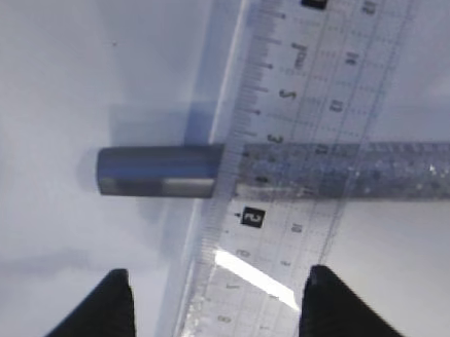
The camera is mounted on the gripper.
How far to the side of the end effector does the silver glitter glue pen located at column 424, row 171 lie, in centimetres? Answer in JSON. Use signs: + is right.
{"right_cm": 4.8}

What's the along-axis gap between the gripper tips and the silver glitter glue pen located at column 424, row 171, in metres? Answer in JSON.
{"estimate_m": 0.005}

